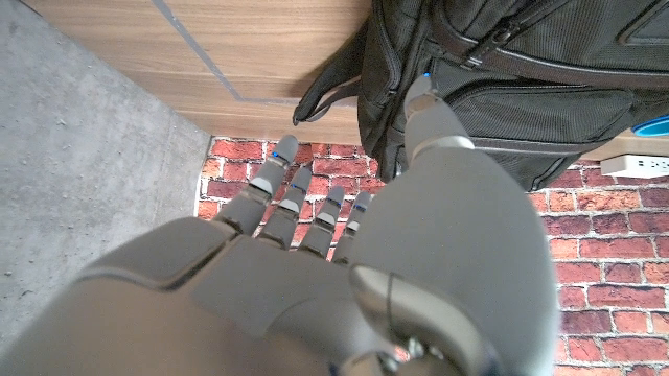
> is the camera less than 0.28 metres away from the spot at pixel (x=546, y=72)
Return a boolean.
True
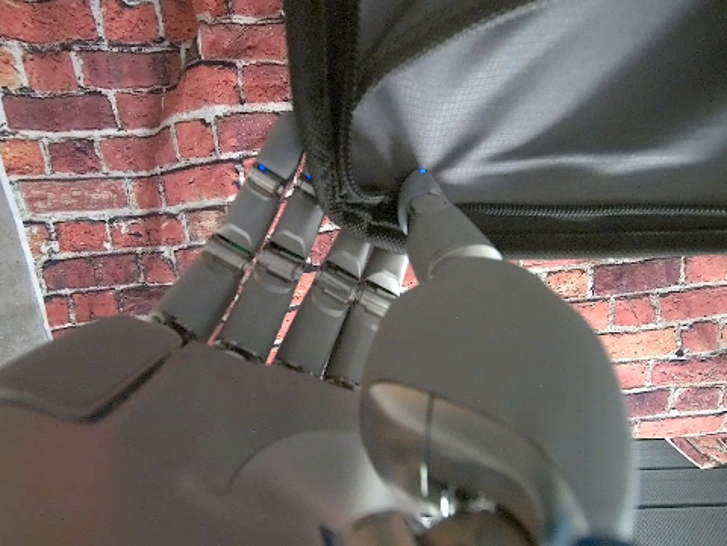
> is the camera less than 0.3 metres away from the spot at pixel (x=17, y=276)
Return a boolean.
False
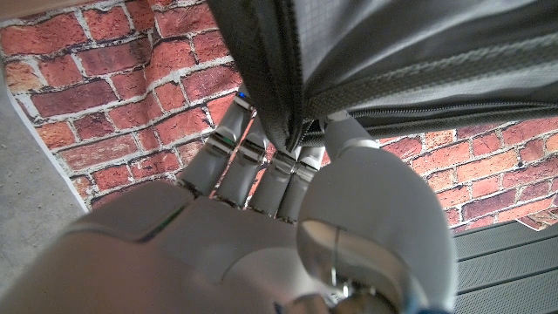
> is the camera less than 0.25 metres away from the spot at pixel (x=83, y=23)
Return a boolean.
False
